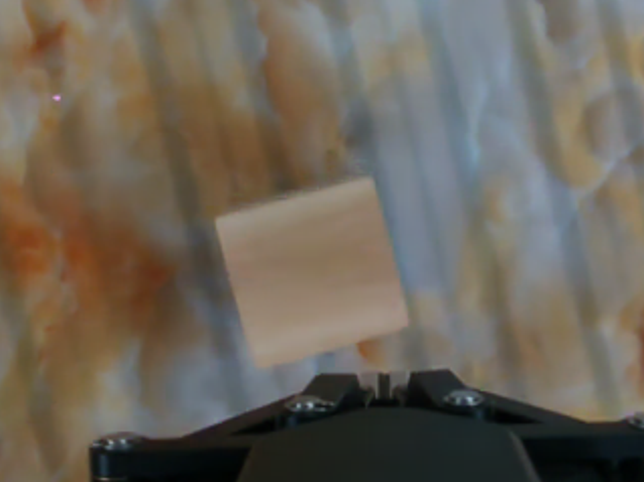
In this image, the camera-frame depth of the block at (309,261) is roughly 34.0 cm.
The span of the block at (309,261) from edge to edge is 6.0 cm.
